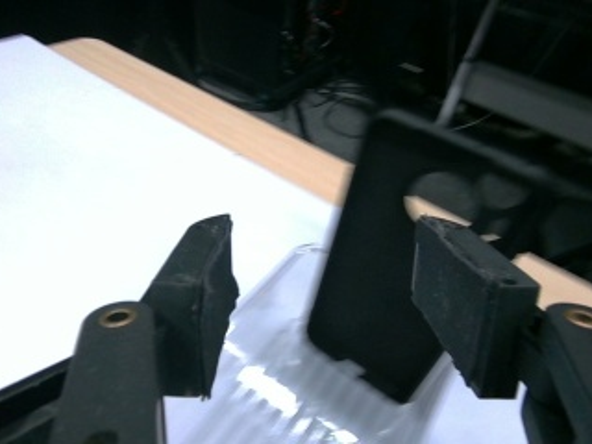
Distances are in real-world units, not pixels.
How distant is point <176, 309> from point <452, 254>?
0.056 m
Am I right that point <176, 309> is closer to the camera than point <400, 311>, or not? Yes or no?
yes
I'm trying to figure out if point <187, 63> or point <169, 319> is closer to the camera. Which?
point <169, 319>
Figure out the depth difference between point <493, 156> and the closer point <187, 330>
0.079 m
